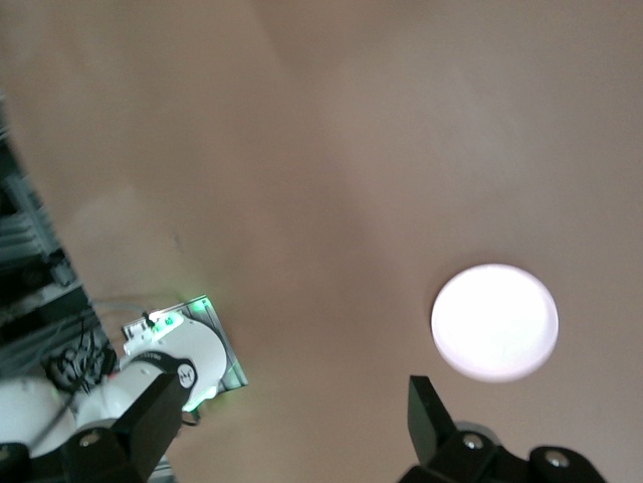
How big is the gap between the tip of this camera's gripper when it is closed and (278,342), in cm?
58.0

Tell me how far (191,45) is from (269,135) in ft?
0.675

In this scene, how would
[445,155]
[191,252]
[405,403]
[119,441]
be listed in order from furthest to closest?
[191,252]
[405,403]
[445,155]
[119,441]

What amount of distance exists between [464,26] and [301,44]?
0.802ft

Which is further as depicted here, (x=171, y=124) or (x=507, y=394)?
(x=171, y=124)

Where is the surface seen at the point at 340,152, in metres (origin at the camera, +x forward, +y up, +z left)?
(0.631, 0.147, -0.026)

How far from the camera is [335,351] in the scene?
0.700 m

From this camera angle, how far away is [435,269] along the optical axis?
0.629 meters

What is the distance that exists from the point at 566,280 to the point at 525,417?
24.0 centimetres

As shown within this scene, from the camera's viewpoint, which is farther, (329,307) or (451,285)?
(329,307)

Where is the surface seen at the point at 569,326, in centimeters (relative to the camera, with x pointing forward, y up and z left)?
(59.5, -12.9, -37.8)

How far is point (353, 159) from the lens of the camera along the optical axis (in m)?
0.628

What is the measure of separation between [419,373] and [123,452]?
0.633 meters

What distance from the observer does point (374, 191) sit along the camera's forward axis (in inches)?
24.77

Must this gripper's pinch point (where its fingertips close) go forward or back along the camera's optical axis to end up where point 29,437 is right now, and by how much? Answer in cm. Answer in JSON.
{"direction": "forward", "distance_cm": 24.3}

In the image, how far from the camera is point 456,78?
56.8 centimetres

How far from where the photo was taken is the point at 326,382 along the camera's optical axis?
71.7 cm

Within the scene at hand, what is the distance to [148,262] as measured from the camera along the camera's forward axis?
76.4 cm

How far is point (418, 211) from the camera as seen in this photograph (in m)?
0.619

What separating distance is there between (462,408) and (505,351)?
0.420 ft

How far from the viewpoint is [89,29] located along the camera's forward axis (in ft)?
2.295

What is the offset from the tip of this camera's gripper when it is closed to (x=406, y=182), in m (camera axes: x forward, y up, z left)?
(0.451, 0.155, -0.141)

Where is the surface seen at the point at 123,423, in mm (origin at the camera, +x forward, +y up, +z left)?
(114, -53, 60)

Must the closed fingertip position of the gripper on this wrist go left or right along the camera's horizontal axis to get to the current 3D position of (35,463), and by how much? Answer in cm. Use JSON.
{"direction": "left", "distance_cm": 6.4}

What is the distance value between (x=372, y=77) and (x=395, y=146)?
110 millimetres

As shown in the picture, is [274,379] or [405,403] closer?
[405,403]

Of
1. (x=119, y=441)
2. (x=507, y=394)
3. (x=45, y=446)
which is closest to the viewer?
(x=119, y=441)
